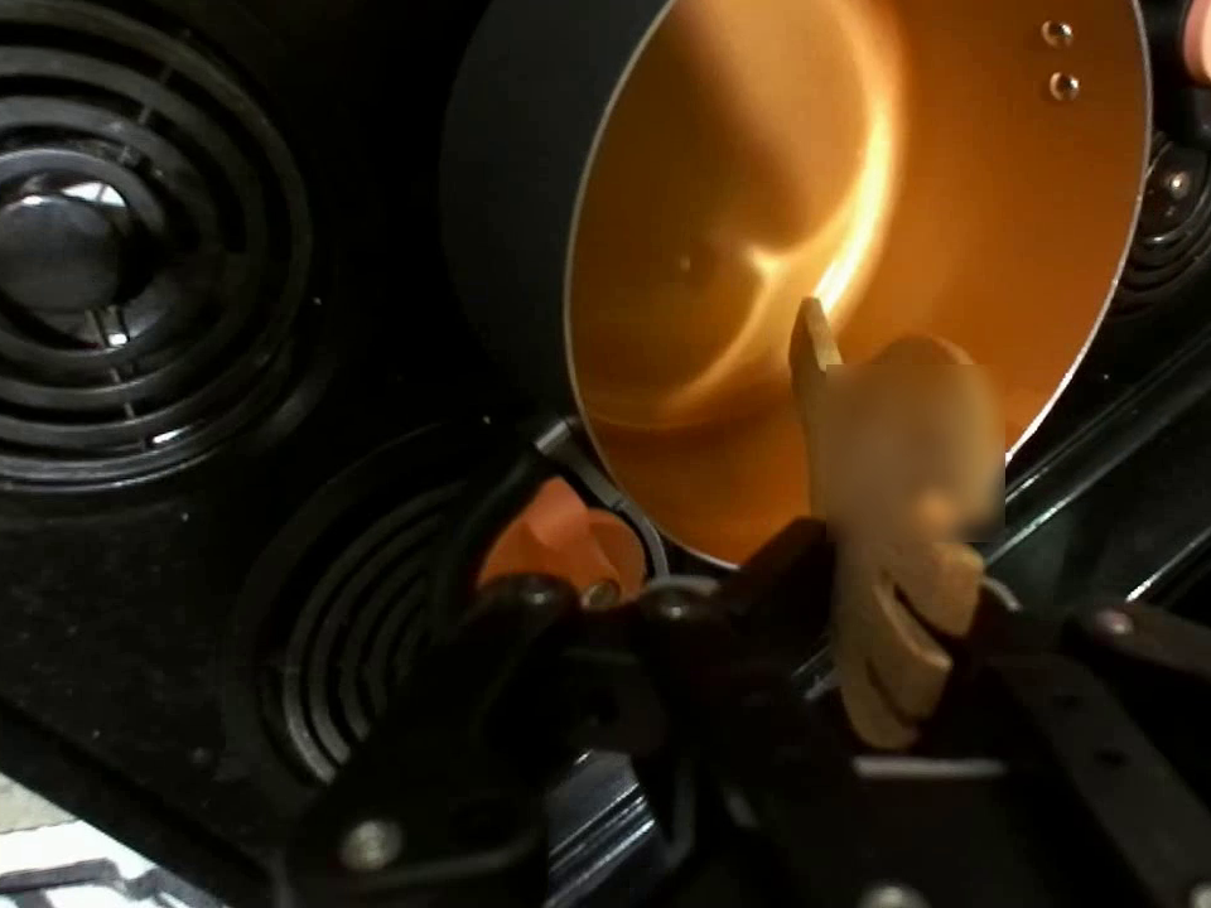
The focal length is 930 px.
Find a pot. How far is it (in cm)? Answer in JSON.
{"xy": [725, 159], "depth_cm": 39.5}
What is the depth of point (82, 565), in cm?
32.8
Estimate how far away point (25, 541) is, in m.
0.315
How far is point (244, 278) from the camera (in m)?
0.308
